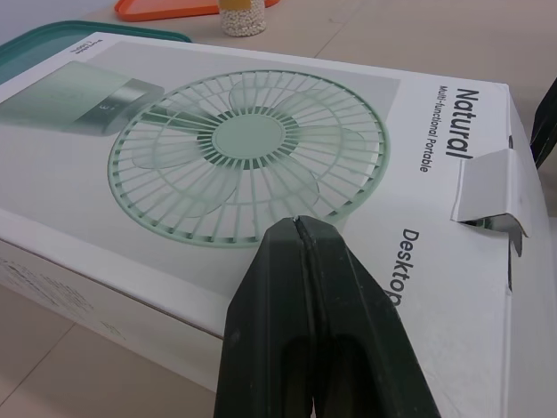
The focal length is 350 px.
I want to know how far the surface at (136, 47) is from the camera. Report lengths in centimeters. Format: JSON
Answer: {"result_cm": 20.8}
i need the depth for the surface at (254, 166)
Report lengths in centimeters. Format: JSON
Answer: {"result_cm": 12.6}
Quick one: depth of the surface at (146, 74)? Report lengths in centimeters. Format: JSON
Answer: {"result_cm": 18.1}
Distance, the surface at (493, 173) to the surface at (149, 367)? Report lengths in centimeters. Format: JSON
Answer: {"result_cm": 16.4}
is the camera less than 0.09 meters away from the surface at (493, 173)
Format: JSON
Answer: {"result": false}
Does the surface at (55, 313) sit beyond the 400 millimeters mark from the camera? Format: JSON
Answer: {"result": false}
